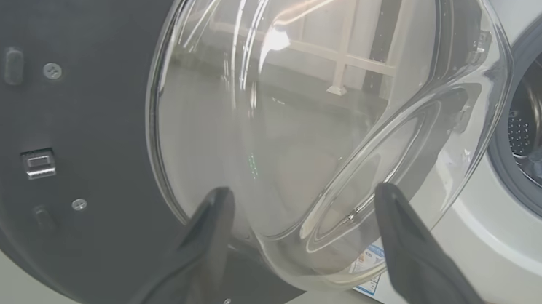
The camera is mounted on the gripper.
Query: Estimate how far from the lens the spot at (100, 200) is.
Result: about 0.200 m
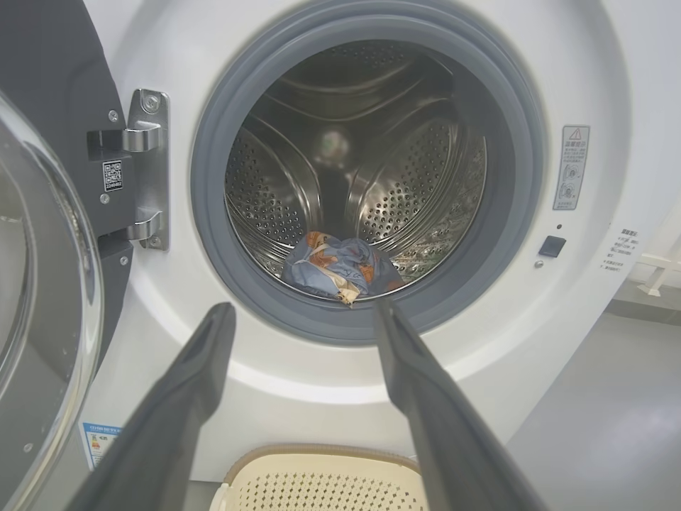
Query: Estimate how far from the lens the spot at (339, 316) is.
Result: about 0.410 m
